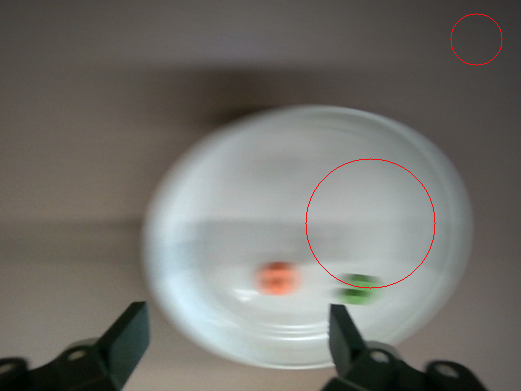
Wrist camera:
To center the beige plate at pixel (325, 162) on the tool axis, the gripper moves 5.1cm right and 7.7cm up.
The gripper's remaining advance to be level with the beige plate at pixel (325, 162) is 4.1cm.
